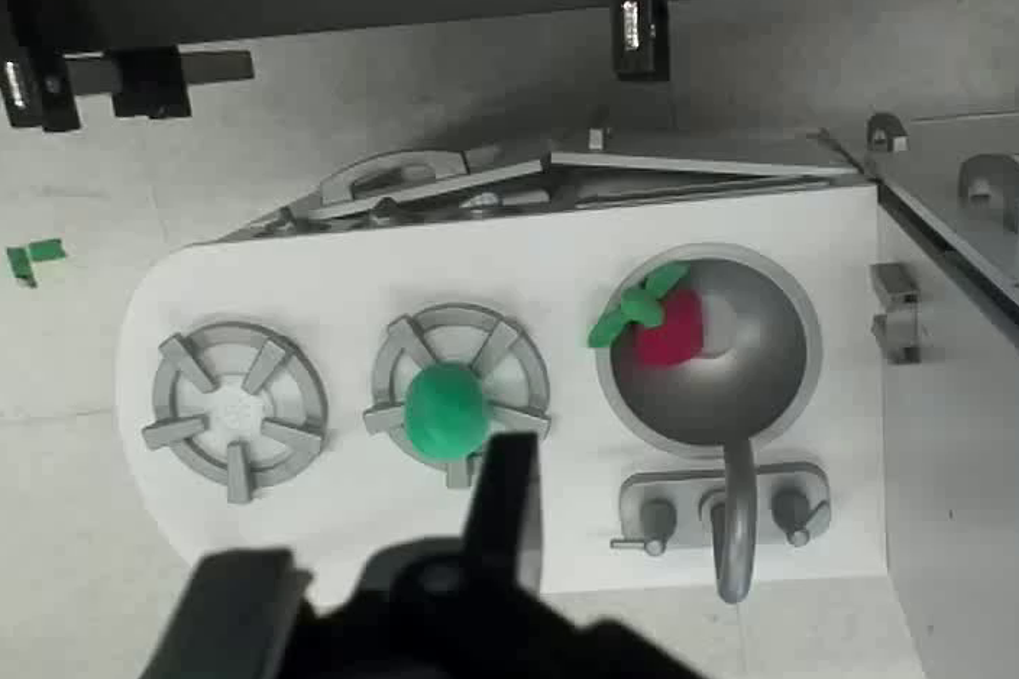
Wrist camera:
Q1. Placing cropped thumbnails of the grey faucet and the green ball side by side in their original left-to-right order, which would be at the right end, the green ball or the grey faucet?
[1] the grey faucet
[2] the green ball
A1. 1

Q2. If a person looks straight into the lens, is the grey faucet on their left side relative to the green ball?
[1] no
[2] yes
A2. 2

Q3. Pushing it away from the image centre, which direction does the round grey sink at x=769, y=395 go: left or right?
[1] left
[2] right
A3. 2

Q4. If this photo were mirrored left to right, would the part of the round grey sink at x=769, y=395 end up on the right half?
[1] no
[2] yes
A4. 1

